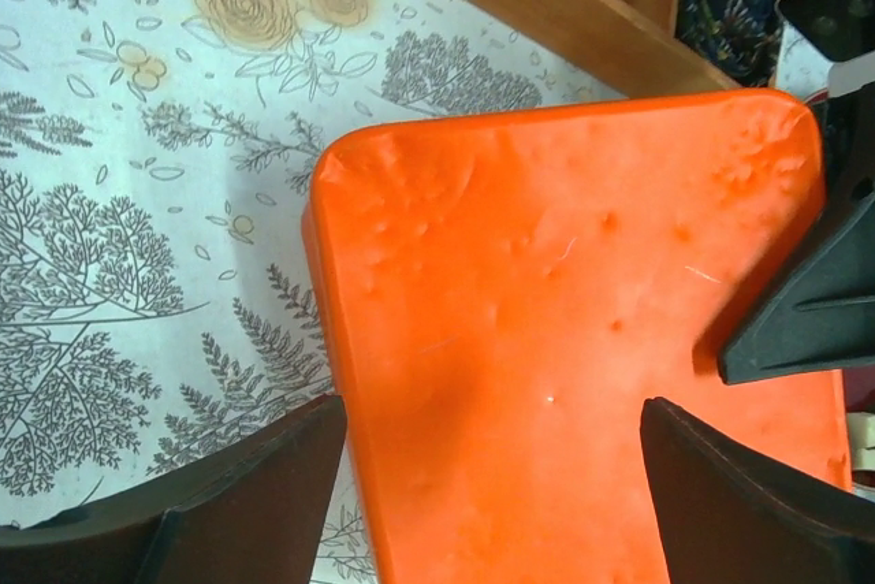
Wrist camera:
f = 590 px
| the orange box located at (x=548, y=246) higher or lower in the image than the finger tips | Higher. |
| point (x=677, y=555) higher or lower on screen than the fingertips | Lower. |
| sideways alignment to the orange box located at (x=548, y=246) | Right 0.7 in. |
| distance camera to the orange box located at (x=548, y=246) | 7.5 in. |
